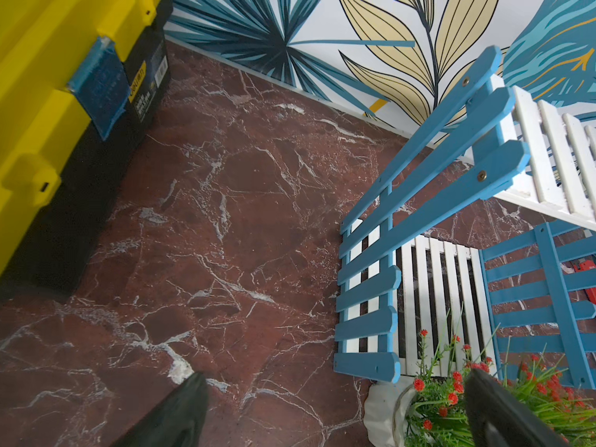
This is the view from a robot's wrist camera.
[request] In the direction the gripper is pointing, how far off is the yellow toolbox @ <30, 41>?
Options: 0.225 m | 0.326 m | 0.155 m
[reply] 0.155 m
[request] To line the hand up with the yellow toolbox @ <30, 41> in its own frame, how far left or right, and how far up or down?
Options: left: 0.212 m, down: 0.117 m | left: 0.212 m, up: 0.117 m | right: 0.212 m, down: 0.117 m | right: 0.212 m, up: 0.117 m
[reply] left: 0.212 m, up: 0.117 m
